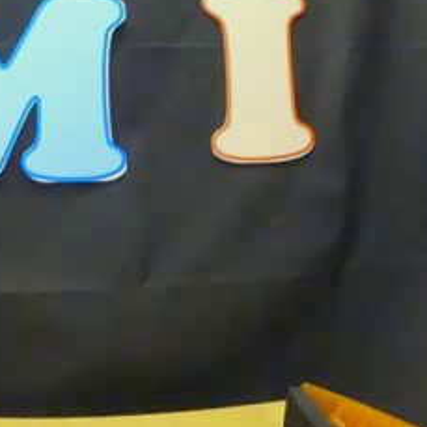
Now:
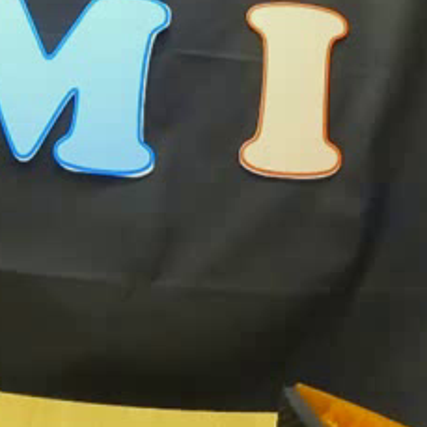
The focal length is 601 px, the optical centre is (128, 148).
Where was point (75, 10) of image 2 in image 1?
[25, 14]
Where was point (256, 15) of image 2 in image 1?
[211, 1]
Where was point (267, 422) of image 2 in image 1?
[276, 413]
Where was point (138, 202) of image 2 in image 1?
[116, 205]
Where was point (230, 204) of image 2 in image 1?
[209, 196]
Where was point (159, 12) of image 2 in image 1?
[113, 7]
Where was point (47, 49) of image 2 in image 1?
[1, 58]
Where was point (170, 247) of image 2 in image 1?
[154, 247]
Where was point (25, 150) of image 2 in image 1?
out of view
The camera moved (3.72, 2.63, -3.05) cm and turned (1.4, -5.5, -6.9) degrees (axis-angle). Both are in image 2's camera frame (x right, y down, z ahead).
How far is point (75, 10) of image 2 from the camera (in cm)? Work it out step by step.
Match in image 1: (25, 14)
Lens distortion: too large to triangulate
Depth by eye ≈ 91.0 cm
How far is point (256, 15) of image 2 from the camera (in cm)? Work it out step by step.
Match in image 1: (211, 1)
Lens distortion: too large to triangulate
Depth by eye ≈ 90.9 cm
